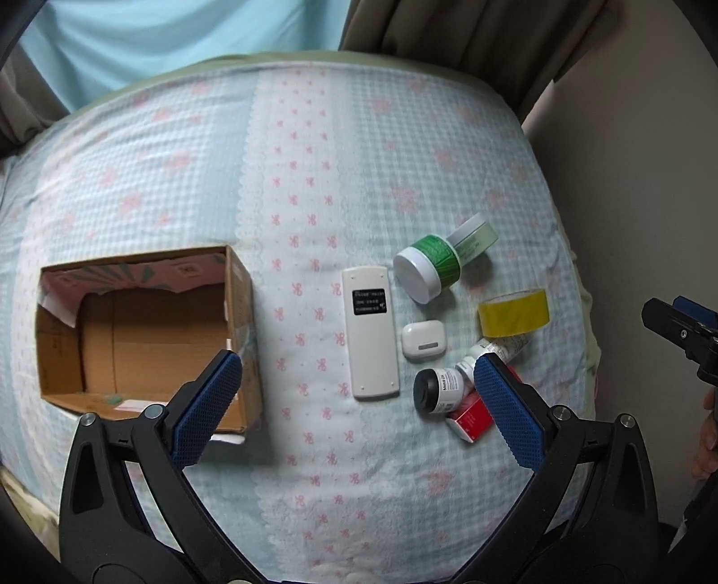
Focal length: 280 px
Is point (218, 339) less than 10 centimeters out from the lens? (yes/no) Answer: no
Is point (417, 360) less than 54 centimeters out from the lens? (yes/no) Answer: yes
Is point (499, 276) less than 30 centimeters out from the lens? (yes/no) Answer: no
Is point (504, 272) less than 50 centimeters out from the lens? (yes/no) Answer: yes
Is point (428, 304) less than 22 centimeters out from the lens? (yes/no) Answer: no
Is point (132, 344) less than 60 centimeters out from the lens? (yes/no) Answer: yes
